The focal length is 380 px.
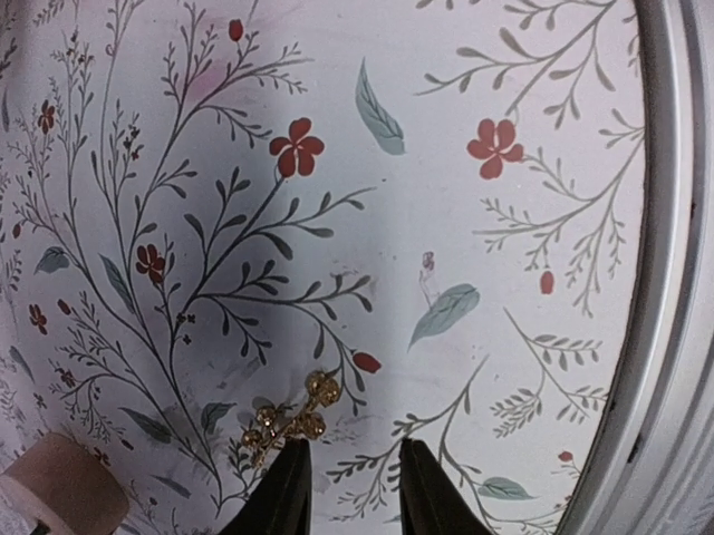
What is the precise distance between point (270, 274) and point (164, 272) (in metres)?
0.045

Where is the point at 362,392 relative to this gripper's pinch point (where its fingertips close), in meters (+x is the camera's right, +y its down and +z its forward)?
(0.003, -0.002, 0.045)

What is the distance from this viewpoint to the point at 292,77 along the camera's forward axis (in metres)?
0.111

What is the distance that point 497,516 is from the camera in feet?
0.500

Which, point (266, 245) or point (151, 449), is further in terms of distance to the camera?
point (151, 449)

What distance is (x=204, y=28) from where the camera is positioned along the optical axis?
0.109m

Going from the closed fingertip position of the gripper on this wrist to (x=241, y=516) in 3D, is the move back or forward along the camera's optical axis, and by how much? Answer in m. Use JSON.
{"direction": "back", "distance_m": 0.036}

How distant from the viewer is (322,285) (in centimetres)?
12.9

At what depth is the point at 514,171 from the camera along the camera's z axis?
111 mm

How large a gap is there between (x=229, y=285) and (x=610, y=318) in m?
0.143

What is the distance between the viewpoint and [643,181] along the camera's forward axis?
10.5 cm

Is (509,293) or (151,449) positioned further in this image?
(151,449)

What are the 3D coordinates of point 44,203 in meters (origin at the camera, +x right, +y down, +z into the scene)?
(-0.144, -0.027, 0.135)

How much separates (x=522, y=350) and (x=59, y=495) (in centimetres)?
25.2

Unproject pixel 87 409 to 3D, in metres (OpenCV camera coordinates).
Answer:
(-0.149, 0.082, 0.166)

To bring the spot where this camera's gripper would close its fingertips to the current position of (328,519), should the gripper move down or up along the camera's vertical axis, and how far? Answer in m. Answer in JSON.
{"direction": "down", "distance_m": 0.080}

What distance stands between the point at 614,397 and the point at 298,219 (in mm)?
147

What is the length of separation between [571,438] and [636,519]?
0.350ft

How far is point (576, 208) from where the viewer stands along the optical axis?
4.39 inches

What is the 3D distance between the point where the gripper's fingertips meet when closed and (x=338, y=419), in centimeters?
5.2

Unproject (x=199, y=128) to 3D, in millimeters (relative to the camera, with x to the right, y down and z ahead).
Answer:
(-53, -46, 119)

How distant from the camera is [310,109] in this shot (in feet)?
0.372

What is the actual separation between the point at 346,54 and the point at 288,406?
0.131 m

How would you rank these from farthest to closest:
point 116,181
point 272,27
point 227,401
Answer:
point 227,401
point 116,181
point 272,27

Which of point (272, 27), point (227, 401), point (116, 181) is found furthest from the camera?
point (227, 401)

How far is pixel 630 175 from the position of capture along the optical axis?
0.345 feet

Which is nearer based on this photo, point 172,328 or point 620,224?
point 620,224
